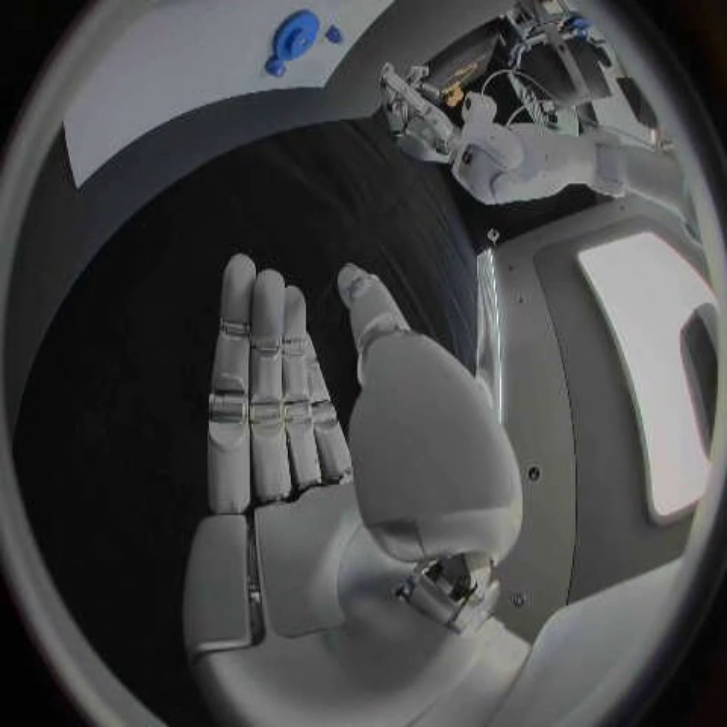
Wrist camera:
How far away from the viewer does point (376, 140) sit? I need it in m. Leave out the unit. 1.082
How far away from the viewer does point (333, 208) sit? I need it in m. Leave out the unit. 0.728
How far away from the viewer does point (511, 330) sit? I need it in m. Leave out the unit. 1.583
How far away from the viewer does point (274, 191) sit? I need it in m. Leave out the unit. 0.557
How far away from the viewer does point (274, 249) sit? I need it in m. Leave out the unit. 0.542
